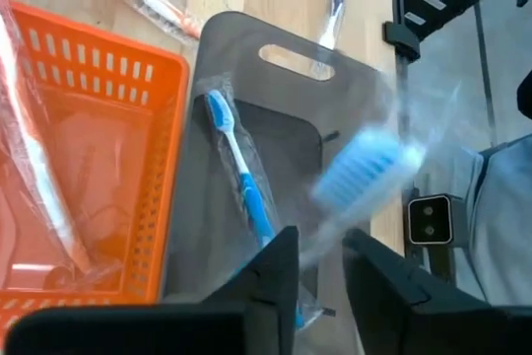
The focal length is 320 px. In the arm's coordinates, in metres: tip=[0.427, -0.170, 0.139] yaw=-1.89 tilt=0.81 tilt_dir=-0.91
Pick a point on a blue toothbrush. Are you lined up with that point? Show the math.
Blue toothbrush: at (261, 217)
Spot straight below the gripper: (208, 257)
Gap right in the picture ≈ 0.032 m
Gap up in the picture ≈ 0.027 m
Picture right, in the arm's axes = (cos(yaw), sin(yaw)) = (cos(-1.89), sin(-1.89)) = (-0.314, -0.949)
Picture up, in the arm's axes = (-sin(yaw), cos(yaw)) = (0.949, -0.314)
Move = gap right · picture right + gap up · picture up = 0.032 · (-0.314, -0.949) + 0.027 · (0.949, -0.314) = (0.016, -0.039) m
Goal = tip + move = (0.427, -0.170) + (0.016, -0.039) = (0.443, -0.209) m
Length of the move = √(0.016² + (-0.039)²) = 0.042 m
Lined up (within 0.02 m)? 0.042 ≥ 0.02, so no
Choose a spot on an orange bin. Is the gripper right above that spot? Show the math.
Orange bin: at (112, 82)
Spot straight below the gripper: (208, 257)
Gap right in the picture ≈ -0.074 m
Gap up in the picture ≈ 0.101 m
Picture right, in the arm's axes = (cos(yaw), sin(yaw)) = (cos(-1.89), sin(-1.89)) = (-0.314, -0.949)
Picture up, in the arm's axes = (-sin(yaw), cos(yaw)) = (0.949, -0.314)
Move = gap right · picture right + gap up · picture up = -0.074 · (-0.314, -0.949) + 0.101 · (0.949, -0.314) = (0.119, 0.039) m
Goal = tip + move = (0.427, -0.170) + (0.119, 0.039) = (0.546, -0.131) m
Length of the move = √(0.119² + 0.039²) = 0.125 m
Lined up (within 0.02 m)? 0.125 ≥ 0.02, so no
